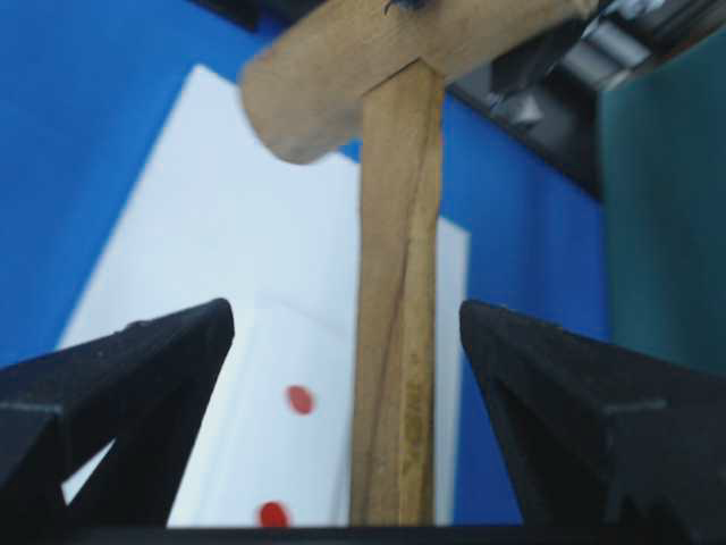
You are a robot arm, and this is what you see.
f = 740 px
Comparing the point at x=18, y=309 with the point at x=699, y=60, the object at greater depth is the point at x=699, y=60.
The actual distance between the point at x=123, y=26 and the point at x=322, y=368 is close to 23 cm.
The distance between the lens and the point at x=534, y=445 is 13 cm.
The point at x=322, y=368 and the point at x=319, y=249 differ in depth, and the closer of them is the point at x=322, y=368.
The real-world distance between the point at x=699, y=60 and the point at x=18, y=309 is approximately 54 cm.
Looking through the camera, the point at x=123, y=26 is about 43 cm away.
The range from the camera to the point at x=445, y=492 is 41 cm.
